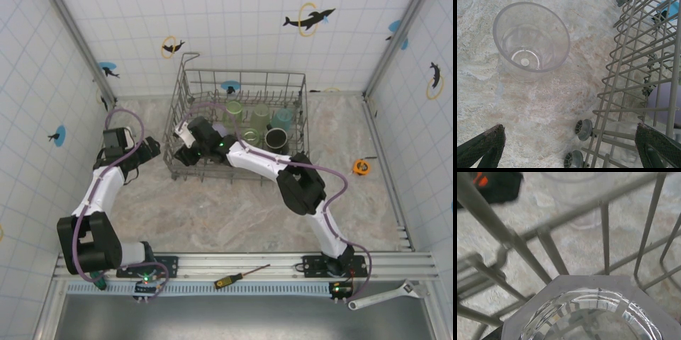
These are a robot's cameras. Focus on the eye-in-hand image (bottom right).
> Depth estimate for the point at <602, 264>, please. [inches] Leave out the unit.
9.8
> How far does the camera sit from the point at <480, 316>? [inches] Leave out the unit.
5.7
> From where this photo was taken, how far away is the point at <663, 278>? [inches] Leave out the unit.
8.9
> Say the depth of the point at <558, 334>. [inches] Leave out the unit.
3.1
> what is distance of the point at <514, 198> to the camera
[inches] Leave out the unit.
4.0
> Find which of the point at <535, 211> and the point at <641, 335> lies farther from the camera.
point at <535, 211>
